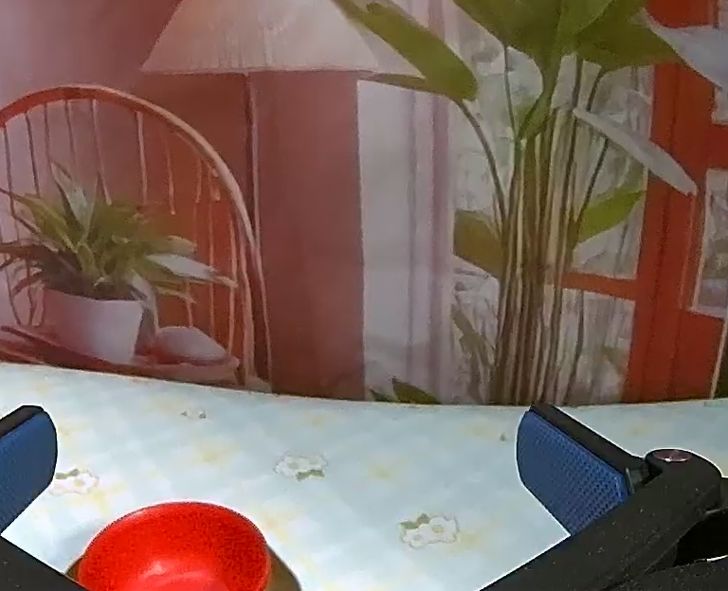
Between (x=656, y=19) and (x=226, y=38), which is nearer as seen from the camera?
(x=656, y=19)

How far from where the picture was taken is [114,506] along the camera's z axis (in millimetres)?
558

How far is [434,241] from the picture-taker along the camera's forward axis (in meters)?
0.715

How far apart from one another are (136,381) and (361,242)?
0.983ft

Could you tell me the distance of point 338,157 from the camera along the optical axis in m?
0.696

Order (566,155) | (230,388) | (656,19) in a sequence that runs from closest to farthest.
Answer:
1. (656,19)
2. (566,155)
3. (230,388)

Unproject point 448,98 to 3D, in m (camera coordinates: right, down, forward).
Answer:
(0.083, -0.185, 0.652)

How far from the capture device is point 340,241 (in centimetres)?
73.4

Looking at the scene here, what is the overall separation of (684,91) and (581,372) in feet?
1.014

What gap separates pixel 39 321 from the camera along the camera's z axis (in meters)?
0.858

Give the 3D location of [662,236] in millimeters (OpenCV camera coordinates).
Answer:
(299, -55, 662)

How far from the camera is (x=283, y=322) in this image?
789 mm

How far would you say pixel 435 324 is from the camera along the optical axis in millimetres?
754

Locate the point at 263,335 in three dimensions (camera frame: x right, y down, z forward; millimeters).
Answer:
(-113, 46, 801)

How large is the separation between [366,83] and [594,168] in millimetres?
235

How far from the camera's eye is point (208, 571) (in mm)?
463

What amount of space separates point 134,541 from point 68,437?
0.796 feet

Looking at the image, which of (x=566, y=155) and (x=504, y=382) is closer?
(x=566, y=155)

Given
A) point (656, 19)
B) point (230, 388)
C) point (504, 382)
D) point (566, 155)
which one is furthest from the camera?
point (230, 388)

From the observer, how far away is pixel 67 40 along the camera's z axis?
0.689 meters

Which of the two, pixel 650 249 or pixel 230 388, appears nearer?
pixel 650 249

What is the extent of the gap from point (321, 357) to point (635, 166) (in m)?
0.398

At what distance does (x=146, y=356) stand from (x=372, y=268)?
31.0cm
